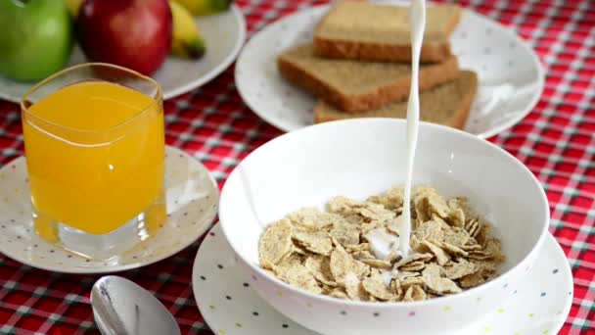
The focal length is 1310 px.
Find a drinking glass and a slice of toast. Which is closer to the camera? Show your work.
Drinking glass: at (95, 159), depth: about 60.4 cm
Slice of toast: at (357, 77), depth: about 75.7 cm
Comparison: 60.4 < 75.7
Closer: drinking glass
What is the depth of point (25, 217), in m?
0.65
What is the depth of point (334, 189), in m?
0.63
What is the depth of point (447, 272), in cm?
56.5
